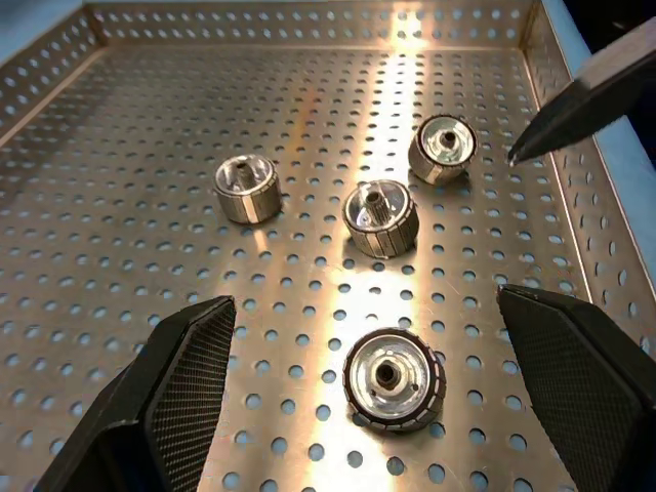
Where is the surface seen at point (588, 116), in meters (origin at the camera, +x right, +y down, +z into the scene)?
(0.091, -0.047, 0.142)

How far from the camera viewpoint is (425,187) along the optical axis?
263mm

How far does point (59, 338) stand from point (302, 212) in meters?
0.152

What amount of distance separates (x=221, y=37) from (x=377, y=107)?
7.31 inches

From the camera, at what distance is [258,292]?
0.222m

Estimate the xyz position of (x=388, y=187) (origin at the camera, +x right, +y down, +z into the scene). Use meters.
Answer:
(0.032, -0.034, 0.223)

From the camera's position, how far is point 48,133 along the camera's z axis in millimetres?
326

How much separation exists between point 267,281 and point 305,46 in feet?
0.857

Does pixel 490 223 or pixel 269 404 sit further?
pixel 490 223

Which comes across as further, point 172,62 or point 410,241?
point 172,62

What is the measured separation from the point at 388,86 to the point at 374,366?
251mm

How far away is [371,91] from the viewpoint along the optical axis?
0.333m

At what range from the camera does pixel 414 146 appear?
10.18 inches

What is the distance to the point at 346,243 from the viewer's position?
0.786 ft

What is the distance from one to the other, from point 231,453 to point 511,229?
191mm

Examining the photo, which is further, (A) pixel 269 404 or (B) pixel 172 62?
(B) pixel 172 62

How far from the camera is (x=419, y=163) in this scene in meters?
0.256

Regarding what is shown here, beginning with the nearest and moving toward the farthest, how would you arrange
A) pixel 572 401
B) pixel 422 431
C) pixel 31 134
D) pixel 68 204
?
1. pixel 572 401
2. pixel 422 431
3. pixel 68 204
4. pixel 31 134

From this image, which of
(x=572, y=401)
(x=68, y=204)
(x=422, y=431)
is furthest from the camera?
(x=68, y=204)

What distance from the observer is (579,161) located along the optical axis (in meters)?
0.235

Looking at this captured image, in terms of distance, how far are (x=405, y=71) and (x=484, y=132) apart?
10.0 centimetres

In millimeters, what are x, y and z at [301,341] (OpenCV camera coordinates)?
(-14, 47, 204)

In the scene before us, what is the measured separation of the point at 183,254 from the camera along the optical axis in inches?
9.54
